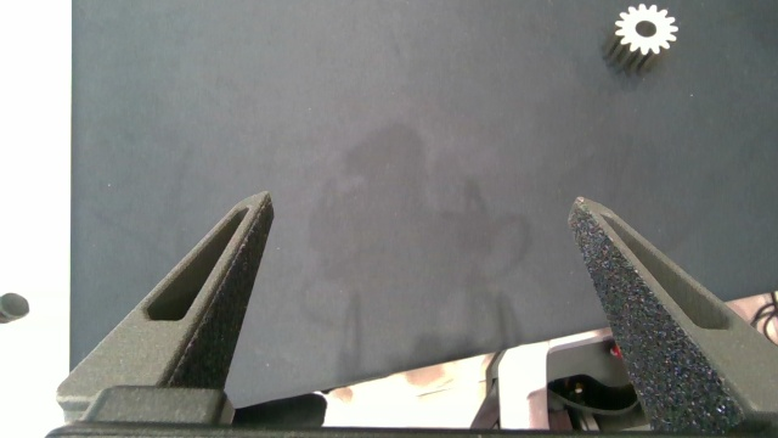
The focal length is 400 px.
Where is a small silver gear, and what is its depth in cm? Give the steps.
Position in the image: (644, 35)
Opposite edges: (615, 22), (664, 51)
Apparent span = √((664 - 615)² + (51 - 22)²) = 57 px
True span ≈ 4.0 cm
Distance = focal length · true span / apparent span = 400 · 4.0 / 57 = 28.1 cm
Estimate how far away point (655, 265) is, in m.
0.094
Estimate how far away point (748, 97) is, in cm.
28.7
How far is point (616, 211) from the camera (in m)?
0.281
